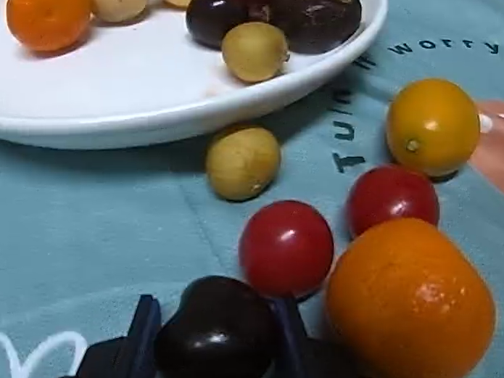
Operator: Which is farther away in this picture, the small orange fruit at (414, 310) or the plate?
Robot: the plate
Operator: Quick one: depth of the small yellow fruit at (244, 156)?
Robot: 0.148m
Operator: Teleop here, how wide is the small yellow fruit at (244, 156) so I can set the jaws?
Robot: 0.025m
